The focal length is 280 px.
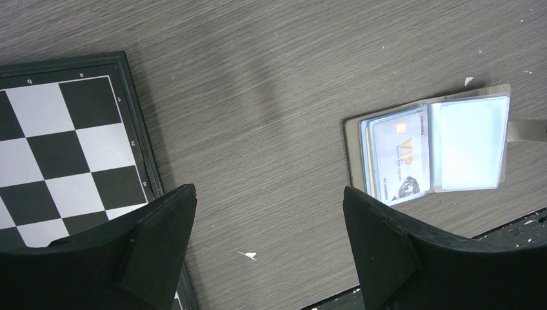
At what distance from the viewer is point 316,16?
9.11 inches

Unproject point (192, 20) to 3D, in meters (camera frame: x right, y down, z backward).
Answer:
(-0.064, -0.107, -0.219)

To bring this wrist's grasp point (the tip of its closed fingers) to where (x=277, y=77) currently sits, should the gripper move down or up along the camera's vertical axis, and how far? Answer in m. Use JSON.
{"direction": "up", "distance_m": 0.087}

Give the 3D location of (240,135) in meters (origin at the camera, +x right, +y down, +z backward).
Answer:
(-0.029, -0.018, -0.254)

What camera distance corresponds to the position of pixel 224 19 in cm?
22.2

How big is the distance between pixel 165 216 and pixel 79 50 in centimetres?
18.5

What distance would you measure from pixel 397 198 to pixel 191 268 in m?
0.226

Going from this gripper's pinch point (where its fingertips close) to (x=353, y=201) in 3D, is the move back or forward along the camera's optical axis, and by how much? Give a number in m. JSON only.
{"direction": "back", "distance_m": 0.019}

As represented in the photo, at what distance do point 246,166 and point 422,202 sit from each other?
200 millimetres

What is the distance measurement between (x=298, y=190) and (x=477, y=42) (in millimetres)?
219

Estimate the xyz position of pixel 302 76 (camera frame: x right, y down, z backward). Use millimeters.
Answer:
(25, -70, -245)

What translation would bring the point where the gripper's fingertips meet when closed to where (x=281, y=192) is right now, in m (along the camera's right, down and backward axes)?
(0.011, 0.018, -0.129)

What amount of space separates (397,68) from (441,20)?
0.055 metres

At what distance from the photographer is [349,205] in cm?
13.6

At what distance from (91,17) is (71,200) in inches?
5.75

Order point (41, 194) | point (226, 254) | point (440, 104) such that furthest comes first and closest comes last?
point (226, 254), point (440, 104), point (41, 194)

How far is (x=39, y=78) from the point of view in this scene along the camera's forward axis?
198 millimetres

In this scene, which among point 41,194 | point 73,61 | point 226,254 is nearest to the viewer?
point 73,61

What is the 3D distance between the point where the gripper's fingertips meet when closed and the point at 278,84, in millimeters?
125

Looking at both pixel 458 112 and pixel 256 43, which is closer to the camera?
pixel 256 43

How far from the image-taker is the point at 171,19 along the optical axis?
0.217m

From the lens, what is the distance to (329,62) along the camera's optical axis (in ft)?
0.803

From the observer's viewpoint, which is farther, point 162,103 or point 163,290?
point 162,103

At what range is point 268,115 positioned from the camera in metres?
0.252

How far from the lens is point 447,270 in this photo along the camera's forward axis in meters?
0.061

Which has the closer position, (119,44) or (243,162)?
(119,44)

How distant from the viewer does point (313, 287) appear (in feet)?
1.061
